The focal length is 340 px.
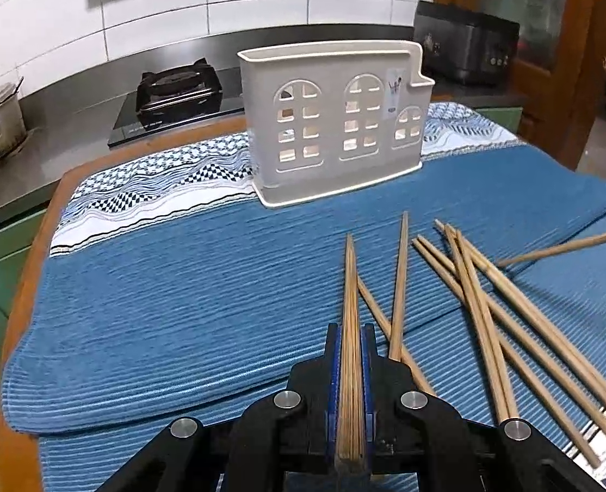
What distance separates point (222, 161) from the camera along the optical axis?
0.398 metres

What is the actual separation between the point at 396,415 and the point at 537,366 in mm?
183

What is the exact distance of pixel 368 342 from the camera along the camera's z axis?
0.107 metres

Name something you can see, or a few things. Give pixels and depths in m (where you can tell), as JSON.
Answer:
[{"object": "wooden chopstick", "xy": [351, 294]}, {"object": "mat", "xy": [187, 288], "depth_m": 0.251}, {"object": "gas stove", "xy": [175, 87], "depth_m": 0.682}, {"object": "black appliance", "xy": [465, 42], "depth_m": 0.701}, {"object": "white utensil holder", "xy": [335, 119], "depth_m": 0.282}]

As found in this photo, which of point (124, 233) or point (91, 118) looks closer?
point (124, 233)

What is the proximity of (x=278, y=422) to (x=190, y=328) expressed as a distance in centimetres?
16.6

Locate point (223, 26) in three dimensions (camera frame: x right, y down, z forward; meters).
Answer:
(-0.274, -0.674, 0.864)

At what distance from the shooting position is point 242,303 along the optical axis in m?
0.239

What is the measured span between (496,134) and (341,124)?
32.4 cm

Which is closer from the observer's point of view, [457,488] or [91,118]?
[457,488]

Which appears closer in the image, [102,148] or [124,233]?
[124,233]

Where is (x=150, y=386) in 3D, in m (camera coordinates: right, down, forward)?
(-0.099, 0.086, 0.183)

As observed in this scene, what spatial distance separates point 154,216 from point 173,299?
120mm

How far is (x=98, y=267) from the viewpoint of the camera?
0.894 feet

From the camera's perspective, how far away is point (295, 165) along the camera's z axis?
11.86 inches

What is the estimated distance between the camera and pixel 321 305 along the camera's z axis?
23.2 cm

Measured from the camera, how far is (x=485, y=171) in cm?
36.4

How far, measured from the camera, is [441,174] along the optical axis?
0.360 meters
